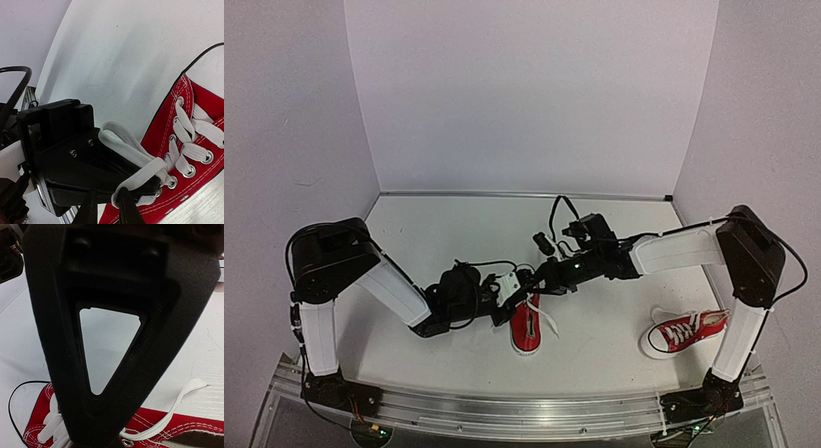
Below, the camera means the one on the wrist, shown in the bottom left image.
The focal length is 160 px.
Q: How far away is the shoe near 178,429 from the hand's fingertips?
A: Approximately 5.1 centimeters
